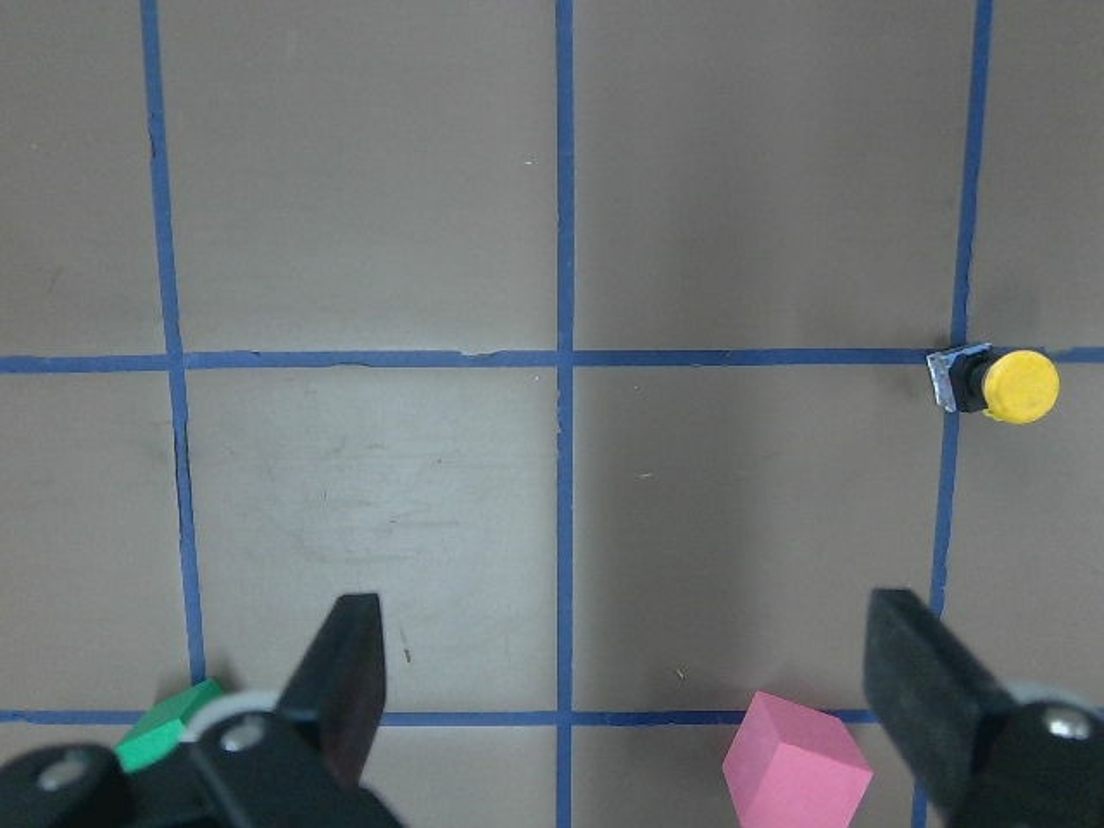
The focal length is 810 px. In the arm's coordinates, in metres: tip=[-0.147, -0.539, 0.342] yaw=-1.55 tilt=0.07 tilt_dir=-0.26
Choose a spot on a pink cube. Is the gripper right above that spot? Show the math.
Pink cube: pixel (799, 771)
Where the gripper would land: (586, 399)
Offset right in the image ≈ 0.118 m
Offset up in the image ≈ -0.211 m
Image right, in the arm's axes = (cos(yaw), sin(yaw)) = (cos(-1.55), sin(-1.55)) = (0.021, -1.000)
Image up, in the arm's axes = (-sin(yaw), cos(yaw)) = (1.000, 0.021)
Move = offset right × image right + offset up × image up = 0.118 × (0.021, -1.000) + (-0.211) × (1.000, 0.021) = (-0.209, -0.122) m
Goal = tip + move = (-0.147, -0.539) + (-0.209, -0.122) = (-0.356, -0.661) m
Distance to move = √((-0.209)² + (-0.122)²) = 0.242 m
Lined up (within 0.02 m)? 0.242 ≥ 0.02, so no
